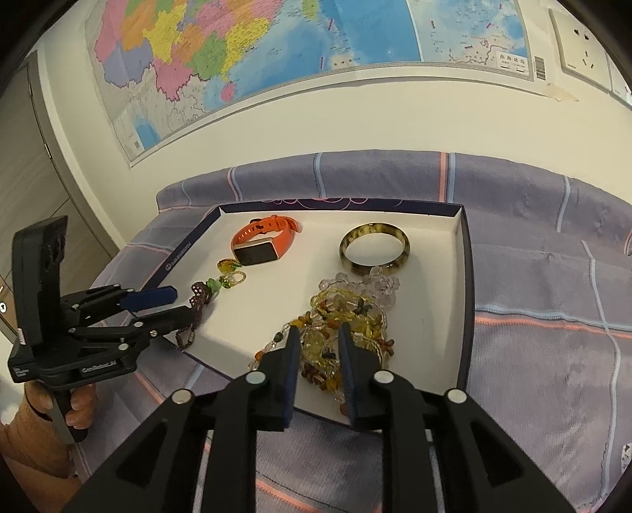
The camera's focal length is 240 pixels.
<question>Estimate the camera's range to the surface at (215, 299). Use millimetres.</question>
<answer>Roughly 221 mm from the viewpoint.</answer>
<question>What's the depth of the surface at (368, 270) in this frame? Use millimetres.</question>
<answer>I'd say 185 mm.</answer>
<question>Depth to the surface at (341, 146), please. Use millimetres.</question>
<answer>Looks like 291 mm.</answer>
